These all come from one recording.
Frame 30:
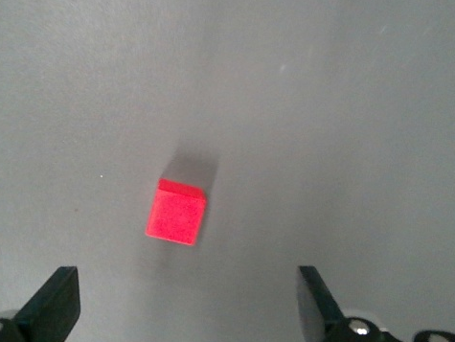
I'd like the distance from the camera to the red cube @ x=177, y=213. I'd estimate 25.4 cm.
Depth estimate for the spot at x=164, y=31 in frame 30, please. Maybe 26.4 cm.
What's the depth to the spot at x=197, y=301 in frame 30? Looks like 31.0 cm.
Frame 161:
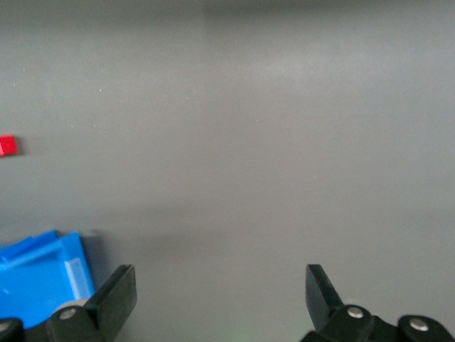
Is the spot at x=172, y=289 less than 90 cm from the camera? yes
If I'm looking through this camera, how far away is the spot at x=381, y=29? 53.4 cm from the camera.
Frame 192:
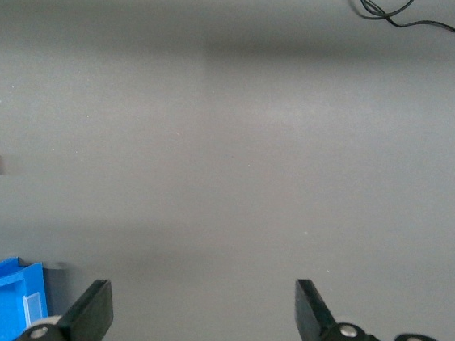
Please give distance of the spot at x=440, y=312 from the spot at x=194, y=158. They're about 55.3 cm apart.
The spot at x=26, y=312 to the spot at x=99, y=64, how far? About 46.1 cm apart.
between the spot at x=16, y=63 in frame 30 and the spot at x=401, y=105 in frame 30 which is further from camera The spot at x=401, y=105 in frame 30 is the farther one.
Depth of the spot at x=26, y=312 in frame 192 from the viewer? Somewhere near 52.6 cm.
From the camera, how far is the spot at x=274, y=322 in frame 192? About 60.2 cm.
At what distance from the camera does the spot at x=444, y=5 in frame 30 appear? Around 29.2 cm.
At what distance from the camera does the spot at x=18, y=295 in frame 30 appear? 28.7 cm.
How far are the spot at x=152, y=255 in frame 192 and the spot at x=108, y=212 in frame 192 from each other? roughly 11.9 cm
